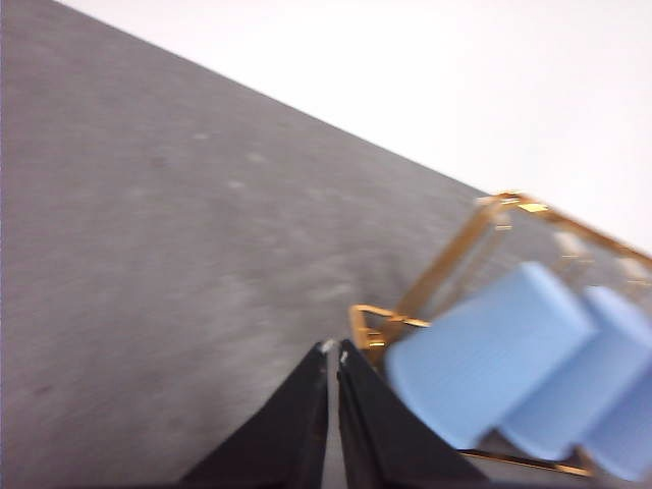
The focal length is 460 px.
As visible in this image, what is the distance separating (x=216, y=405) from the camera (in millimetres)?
289

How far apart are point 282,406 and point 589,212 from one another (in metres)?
0.97

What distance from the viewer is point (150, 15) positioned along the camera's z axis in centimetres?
62.6

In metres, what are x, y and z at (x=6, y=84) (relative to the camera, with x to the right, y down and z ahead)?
(-0.304, -0.150, 0.430)

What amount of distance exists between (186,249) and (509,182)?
657 mm

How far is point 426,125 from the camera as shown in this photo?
0.76 metres

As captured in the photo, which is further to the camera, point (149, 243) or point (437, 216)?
point (437, 216)

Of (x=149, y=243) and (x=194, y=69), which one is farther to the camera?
(x=194, y=69)

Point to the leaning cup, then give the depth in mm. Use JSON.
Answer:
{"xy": [483, 354], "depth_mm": 281}

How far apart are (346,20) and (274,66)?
121 mm

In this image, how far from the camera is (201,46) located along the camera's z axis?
0.66m

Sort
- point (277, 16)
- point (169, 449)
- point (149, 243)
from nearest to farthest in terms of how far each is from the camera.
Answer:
point (169, 449) → point (149, 243) → point (277, 16)

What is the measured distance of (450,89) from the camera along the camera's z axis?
2.391ft

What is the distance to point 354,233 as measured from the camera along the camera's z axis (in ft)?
1.72

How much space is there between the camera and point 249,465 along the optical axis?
71 mm

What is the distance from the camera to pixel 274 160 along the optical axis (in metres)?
0.56

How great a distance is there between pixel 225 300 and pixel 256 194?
16.4 cm

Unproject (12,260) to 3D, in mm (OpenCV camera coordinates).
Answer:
(-205, 10, 297)
